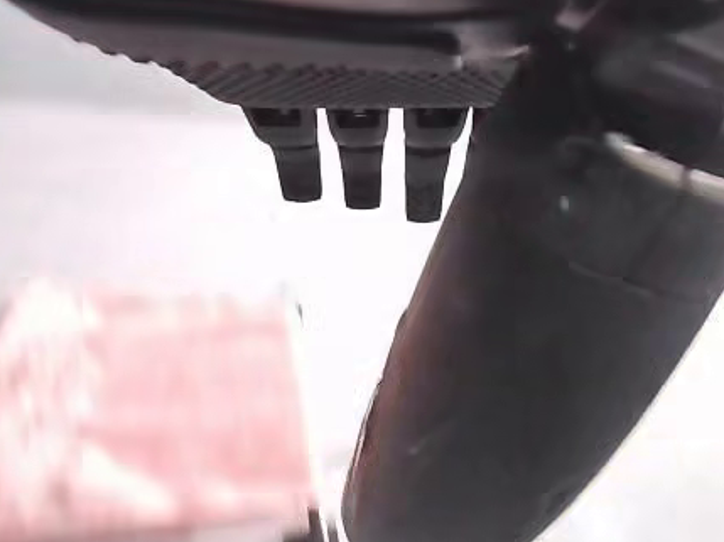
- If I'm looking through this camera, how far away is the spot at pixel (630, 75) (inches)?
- 1.8 inches
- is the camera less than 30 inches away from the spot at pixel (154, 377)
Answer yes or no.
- yes
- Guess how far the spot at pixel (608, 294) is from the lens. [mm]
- 51 millimeters
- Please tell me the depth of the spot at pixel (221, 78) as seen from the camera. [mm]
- 70 millimeters
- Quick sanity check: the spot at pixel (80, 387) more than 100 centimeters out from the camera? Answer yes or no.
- no
